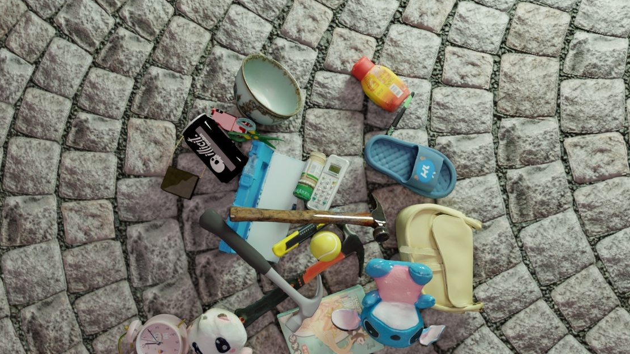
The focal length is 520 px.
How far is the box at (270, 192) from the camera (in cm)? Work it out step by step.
Edges: (297, 159), (267, 260)
True span ≈ 22.9 cm
Apparent span = √((297 − 267)² + (260 − 159)²) = 105 px
Depth = focal length × true span ÷ apparent span = 520 × 22.9 ÷ 105 = 113.4 cm
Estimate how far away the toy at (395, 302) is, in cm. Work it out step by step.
Edges: (335, 325), (445, 325)
True span ≈ 22.3 cm
Apparent span = 445 − 335 = 110 px
Depth = focal length × true span ÷ apparent span = 520 × 22.3 ÷ 110 = 105.4 cm
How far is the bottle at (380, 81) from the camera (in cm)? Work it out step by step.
Edges: (356, 62), (401, 104)
True span ≈ 13.5 cm
Apparent span = √((401 − 356)² + (104 − 62)²) = 62 px
Depth = focal length × true span ÷ apparent span = 520 × 13.5 ÷ 62 = 113.2 cm
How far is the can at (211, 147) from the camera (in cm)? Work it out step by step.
Edges: (191, 121), (238, 174)
True span ≈ 15.4 cm
Apparent span = √((238 − 191)² + (174 − 121)²) = 71 px
Depth = focal length × true span ÷ apparent span = 520 × 15.4 ÷ 71 = 112.8 cm
